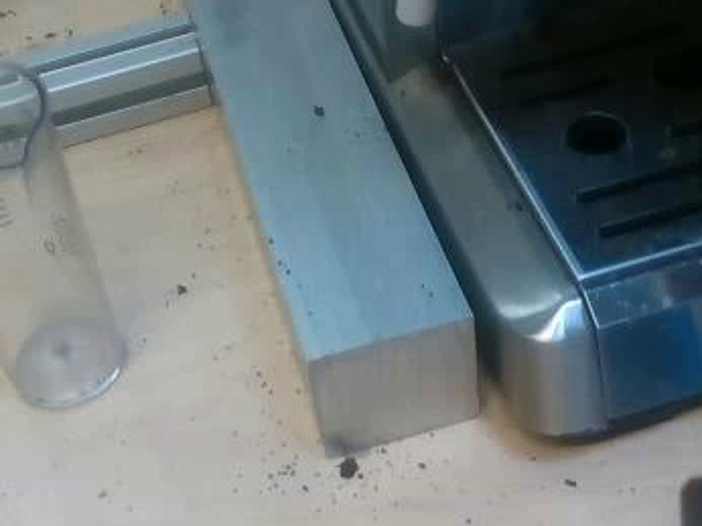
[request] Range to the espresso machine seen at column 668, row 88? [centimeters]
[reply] Around 40.1 centimeters.
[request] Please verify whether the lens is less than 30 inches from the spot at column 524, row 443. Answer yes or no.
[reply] yes
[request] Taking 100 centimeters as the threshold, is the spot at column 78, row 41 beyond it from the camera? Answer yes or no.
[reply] no
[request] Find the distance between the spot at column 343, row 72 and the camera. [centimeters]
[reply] Close to 43.2 centimeters.
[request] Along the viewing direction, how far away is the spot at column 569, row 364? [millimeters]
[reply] 352 millimeters or so.
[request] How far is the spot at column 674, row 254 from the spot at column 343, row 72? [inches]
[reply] approx 5.4 inches
